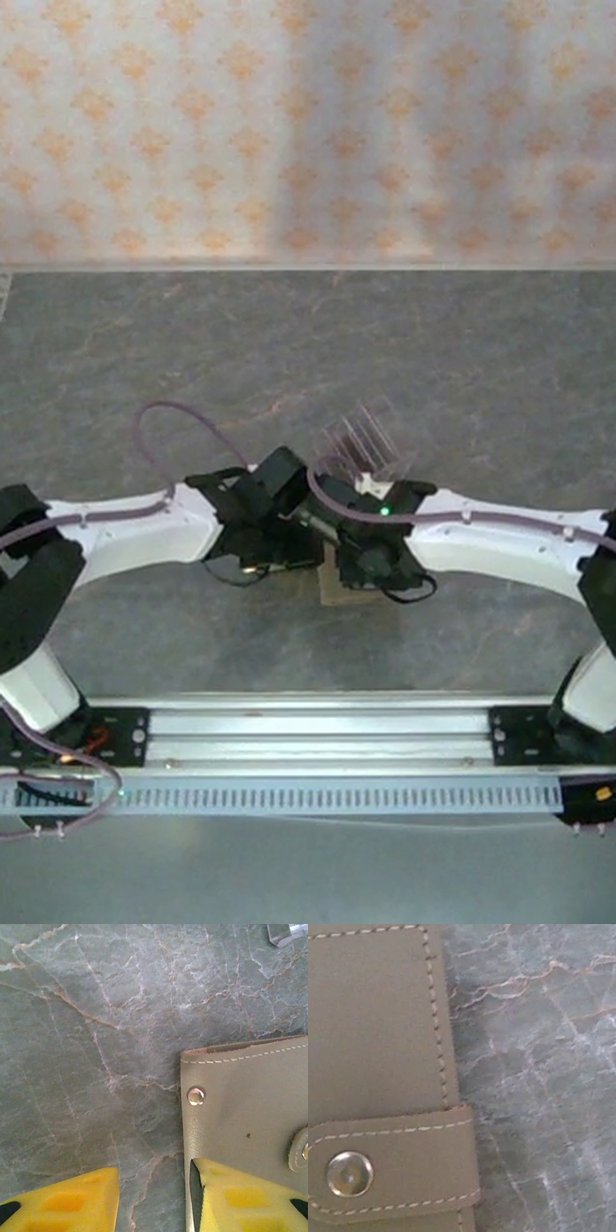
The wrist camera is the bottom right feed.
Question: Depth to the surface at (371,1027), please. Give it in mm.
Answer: 101 millimetres

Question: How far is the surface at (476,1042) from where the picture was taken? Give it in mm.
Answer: 117 millimetres

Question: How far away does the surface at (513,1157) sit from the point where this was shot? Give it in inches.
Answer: 4.8 inches

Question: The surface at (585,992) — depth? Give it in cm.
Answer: 11.8 centimetres

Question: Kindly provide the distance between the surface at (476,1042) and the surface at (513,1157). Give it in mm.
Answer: 30 millimetres

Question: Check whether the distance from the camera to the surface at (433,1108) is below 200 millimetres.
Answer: Yep

